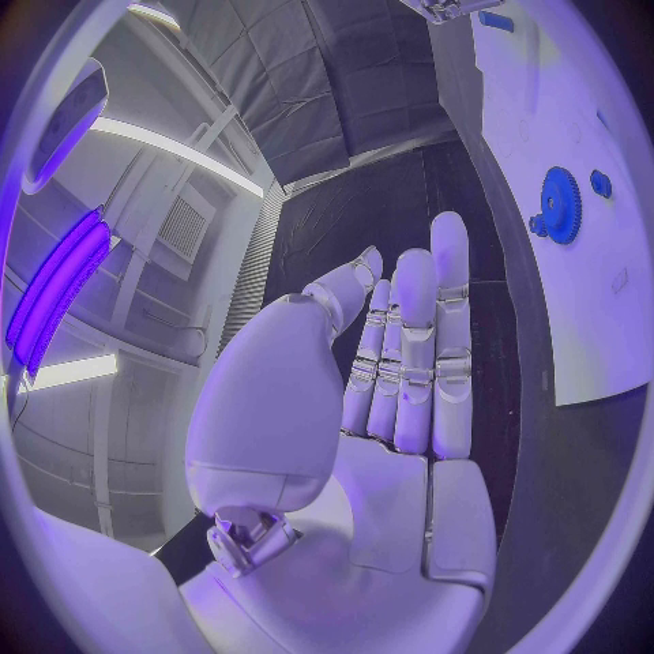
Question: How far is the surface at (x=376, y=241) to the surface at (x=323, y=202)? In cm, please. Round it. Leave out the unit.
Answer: 52

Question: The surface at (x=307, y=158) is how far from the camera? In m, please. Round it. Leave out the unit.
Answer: 1.11

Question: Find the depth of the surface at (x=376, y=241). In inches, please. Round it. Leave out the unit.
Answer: 34

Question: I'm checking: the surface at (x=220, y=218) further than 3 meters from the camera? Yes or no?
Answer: No.

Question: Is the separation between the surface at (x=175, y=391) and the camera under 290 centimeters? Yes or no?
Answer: Yes.

